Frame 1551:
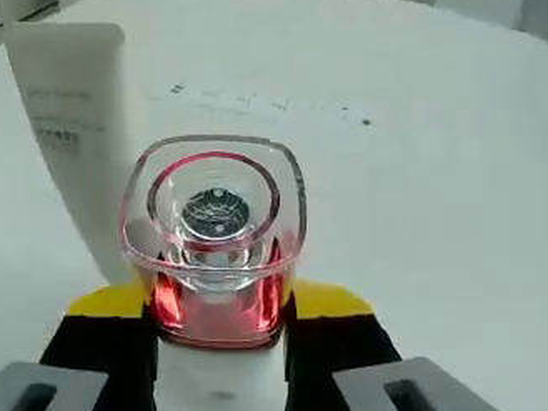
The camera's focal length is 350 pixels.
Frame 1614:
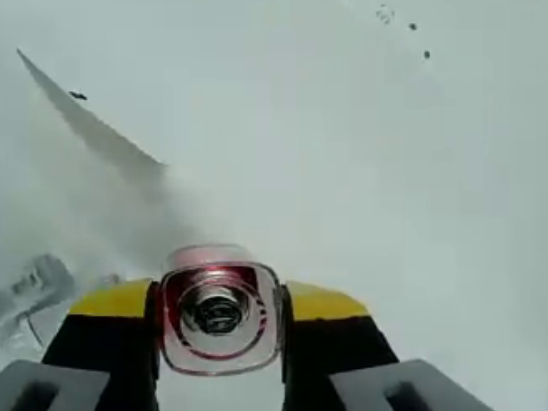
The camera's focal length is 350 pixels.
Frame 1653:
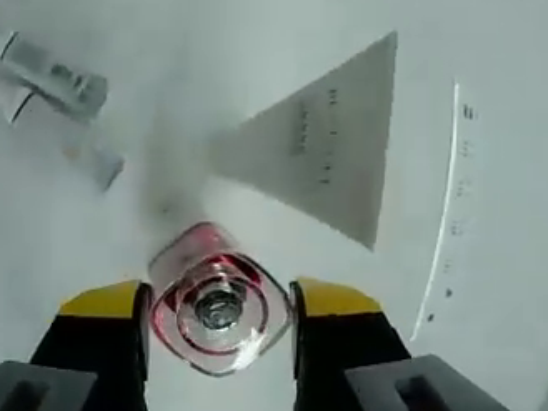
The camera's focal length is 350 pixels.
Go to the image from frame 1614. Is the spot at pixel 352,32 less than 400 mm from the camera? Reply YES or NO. YES
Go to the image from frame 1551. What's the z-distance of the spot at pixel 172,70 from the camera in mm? 424
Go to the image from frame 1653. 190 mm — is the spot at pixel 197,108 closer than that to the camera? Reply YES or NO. NO
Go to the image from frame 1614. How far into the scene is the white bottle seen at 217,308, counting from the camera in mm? 104
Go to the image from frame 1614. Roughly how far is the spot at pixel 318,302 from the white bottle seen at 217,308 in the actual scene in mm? 30
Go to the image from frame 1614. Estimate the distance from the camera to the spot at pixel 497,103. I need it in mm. 322
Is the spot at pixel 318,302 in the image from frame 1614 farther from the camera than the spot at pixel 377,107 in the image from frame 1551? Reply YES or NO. NO
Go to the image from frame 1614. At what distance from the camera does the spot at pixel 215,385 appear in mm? 258
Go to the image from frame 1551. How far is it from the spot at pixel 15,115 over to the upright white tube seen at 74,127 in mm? 346
